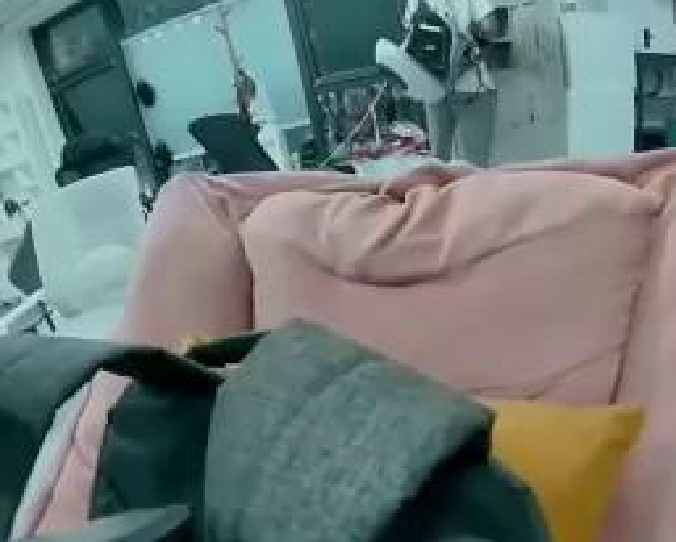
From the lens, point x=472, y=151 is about 2.33 m away.
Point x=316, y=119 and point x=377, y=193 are 3.45 m apart.
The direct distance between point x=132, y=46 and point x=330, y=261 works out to 4.21 m.
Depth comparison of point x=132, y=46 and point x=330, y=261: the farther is point x=132, y=46.
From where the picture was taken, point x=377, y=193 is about 0.40 m away.
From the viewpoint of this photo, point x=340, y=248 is 0.36 m away.
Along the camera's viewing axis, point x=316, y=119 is 3.58 m out.
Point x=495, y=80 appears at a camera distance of 2.65 m.
